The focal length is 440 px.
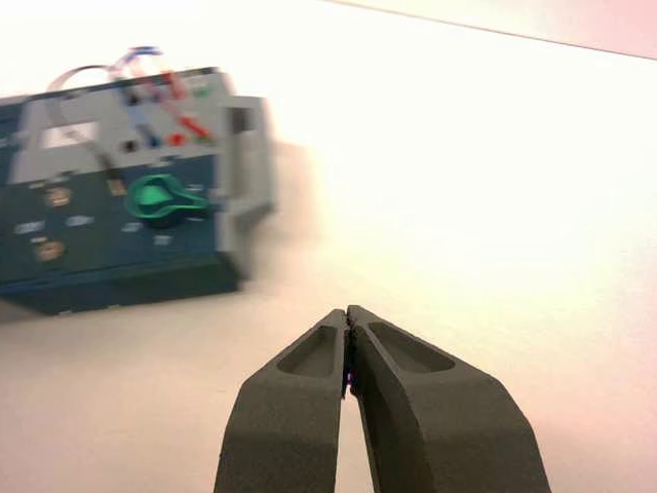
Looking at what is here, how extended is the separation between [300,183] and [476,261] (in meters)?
0.201

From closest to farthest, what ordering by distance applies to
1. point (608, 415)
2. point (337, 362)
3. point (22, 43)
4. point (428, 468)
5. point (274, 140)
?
point (428, 468)
point (337, 362)
point (608, 415)
point (274, 140)
point (22, 43)

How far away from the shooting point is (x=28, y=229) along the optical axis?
37.6cm

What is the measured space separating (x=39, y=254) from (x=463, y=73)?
0.490 meters

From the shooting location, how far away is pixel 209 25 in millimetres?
584

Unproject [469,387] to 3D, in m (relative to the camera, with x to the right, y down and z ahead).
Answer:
(0.026, 0.026, 0.082)

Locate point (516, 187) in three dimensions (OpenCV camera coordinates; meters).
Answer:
(0.198, -0.062, 0.462)

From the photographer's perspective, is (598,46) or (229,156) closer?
(229,156)

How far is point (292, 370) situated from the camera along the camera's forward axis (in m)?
0.090

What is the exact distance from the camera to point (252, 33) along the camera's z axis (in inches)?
22.54

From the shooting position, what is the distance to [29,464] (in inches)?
14.83

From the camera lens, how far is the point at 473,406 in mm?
76

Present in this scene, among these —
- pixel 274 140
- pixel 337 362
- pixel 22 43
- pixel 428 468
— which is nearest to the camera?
pixel 428 468

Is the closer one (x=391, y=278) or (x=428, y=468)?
(x=428, y=468)

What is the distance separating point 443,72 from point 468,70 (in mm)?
30

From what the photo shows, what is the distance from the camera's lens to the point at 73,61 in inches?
22.55

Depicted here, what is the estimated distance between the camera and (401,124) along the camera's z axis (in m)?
0.501

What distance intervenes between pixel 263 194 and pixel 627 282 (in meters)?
0.350

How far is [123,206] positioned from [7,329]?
0.189 metres

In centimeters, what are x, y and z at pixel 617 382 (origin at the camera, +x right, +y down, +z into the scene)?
(25.0, 11.8, 37.9)

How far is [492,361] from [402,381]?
0.341m

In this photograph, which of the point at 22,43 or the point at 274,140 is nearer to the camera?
the point at 274,140

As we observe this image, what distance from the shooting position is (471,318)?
16.04 inches
